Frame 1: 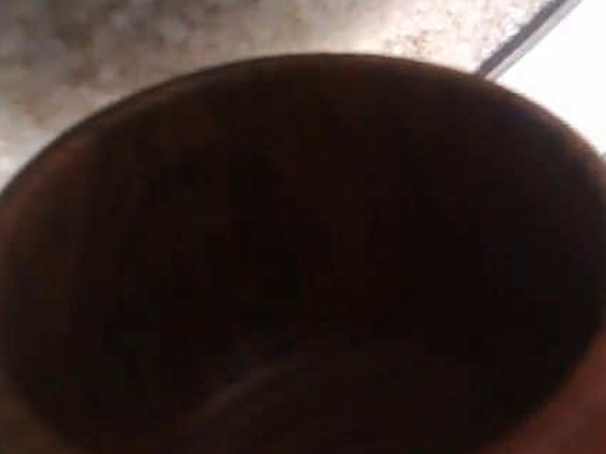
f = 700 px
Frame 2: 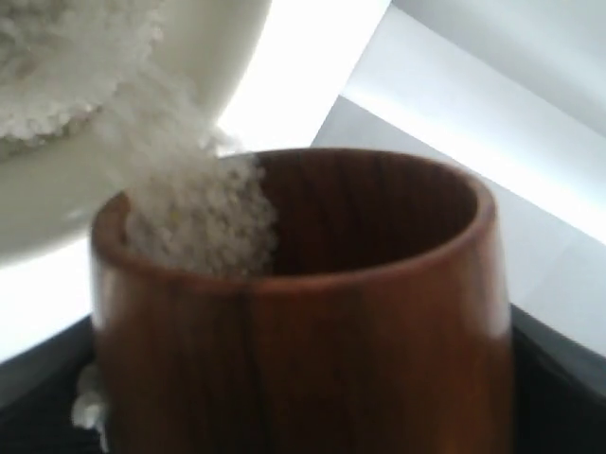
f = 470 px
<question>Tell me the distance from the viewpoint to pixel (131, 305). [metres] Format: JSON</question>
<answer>{"estimate_m": 0.070}</answer>
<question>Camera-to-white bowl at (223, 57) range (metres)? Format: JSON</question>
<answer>{"estimate_m": 0.147}</answer>
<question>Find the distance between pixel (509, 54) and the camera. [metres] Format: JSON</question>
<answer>{"estimate_m": 0.372}</answer>
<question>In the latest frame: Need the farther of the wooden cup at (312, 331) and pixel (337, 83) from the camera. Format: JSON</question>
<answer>{"estimate": "pixel (337, 83)"}</answer>
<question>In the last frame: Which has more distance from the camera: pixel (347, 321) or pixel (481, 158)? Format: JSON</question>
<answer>{"estimate": "pixel (481, 158)"}</answer>
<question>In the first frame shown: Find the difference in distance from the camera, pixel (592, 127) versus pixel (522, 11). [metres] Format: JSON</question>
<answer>{"estimate_m": 0.240}</answer>
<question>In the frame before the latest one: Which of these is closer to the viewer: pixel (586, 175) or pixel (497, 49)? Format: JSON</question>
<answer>{"estimate": "pixel (586, 175)"}</answer>
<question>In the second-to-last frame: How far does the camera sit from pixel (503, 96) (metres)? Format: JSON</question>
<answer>{"estimate_m": 0.097}</answer>
